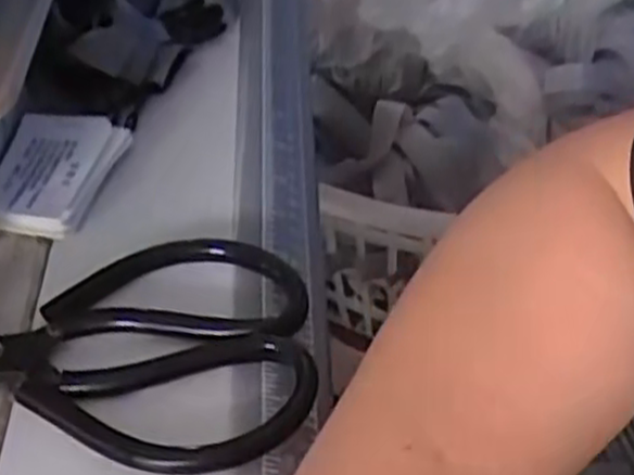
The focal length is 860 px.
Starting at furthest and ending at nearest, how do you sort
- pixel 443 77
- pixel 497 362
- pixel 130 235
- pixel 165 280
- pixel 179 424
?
pixel 443 77 > pixel 130 235 > pixel 165 280 > pixel 179 424 > pixel 497 362

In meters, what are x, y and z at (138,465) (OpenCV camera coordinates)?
(-0.061, 0.078, 0.293)

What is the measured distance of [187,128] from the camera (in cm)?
43.8

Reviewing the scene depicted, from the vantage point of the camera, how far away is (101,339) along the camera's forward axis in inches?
13.11

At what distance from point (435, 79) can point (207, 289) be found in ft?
1.479

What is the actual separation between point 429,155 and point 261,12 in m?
0.186

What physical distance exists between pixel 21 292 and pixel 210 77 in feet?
0.543

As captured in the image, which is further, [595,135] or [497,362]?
[595,135]

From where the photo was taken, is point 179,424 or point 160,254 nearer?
point 179,424

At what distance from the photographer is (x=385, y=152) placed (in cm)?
66.6

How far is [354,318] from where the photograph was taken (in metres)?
0.731

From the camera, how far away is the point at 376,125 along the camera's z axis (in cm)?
65.8

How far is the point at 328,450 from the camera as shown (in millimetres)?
254

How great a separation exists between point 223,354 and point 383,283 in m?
0.349

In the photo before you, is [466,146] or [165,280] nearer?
[165,280]

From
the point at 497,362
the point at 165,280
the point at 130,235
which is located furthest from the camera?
the point at 130,235

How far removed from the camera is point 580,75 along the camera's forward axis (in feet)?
2.169

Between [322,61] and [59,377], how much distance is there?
0.569 meters

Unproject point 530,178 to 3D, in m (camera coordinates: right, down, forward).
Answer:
(0.080, -0.022, 0.327)

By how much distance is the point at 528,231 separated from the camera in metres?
0.299

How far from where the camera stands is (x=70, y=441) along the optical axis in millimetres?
300

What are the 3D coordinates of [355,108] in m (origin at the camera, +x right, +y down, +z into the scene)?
(0.032, -0.107, 0.719)

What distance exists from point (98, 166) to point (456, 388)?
21.6cm
